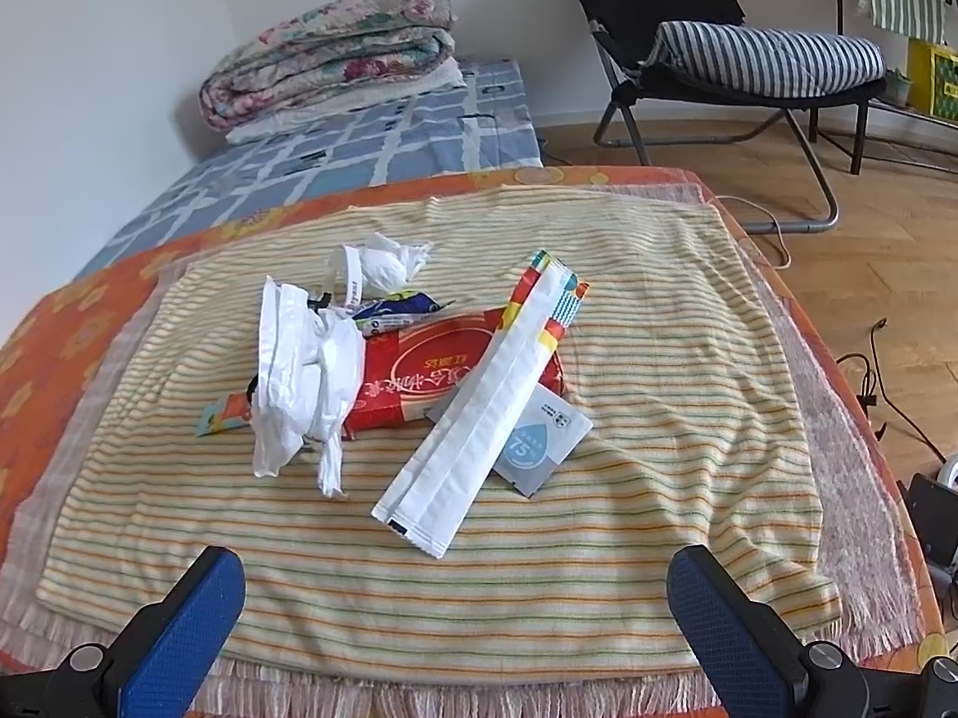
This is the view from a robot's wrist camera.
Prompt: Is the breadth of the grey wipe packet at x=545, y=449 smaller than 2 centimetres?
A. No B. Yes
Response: A

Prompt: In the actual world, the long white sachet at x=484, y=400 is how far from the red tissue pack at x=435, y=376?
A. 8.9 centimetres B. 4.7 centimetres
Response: B

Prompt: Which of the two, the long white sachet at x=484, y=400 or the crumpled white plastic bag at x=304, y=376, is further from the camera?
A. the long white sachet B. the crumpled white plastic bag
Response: A

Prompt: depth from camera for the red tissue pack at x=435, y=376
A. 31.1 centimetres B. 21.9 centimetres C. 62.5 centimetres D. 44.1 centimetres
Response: A

